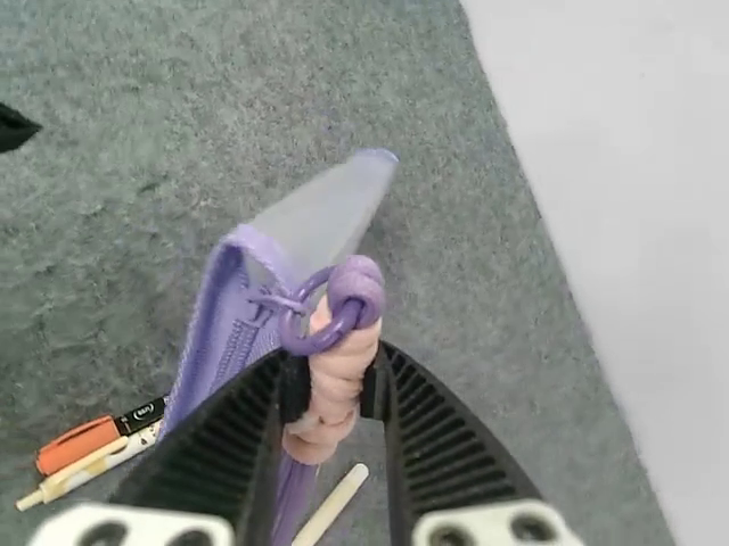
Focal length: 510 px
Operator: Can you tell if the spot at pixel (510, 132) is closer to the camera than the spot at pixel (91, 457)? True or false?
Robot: false
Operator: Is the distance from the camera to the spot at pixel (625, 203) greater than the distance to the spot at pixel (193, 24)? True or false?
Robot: true
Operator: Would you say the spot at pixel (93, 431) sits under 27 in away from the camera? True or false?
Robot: true
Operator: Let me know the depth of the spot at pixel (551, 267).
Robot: approximately 19.2 in
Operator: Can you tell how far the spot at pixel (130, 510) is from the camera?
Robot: approximately 2.9 in
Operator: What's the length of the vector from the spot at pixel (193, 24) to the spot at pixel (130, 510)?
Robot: approximately 14.3 in
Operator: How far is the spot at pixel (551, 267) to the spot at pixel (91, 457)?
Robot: approximately 15.6 in
